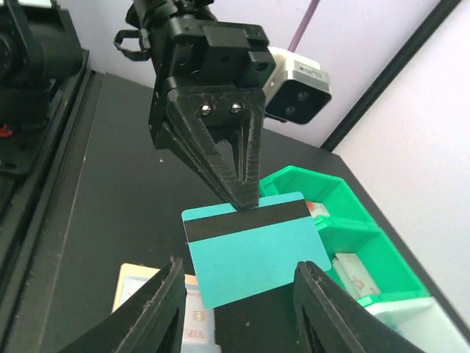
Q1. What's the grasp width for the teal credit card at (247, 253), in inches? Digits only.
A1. 1.8

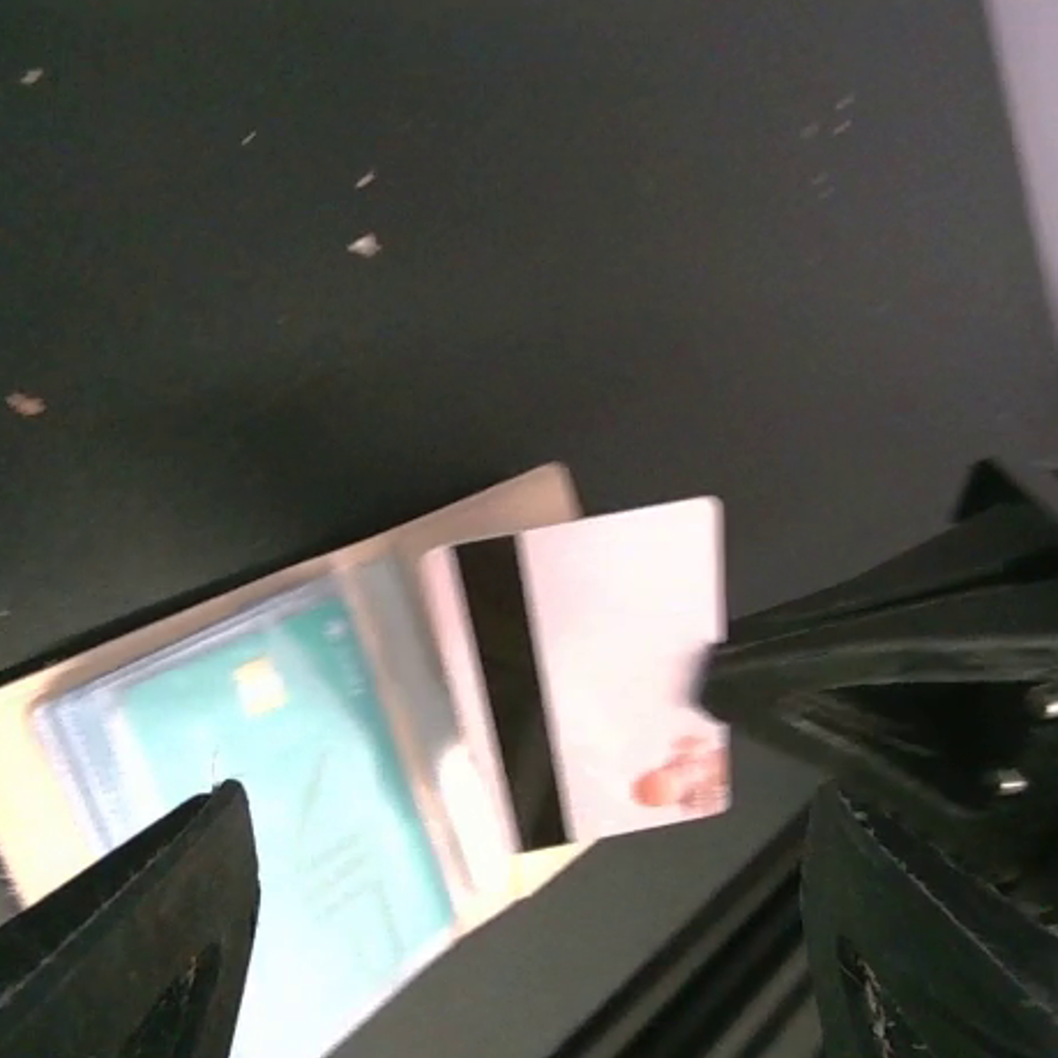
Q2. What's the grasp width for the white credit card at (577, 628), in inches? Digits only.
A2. 1.9

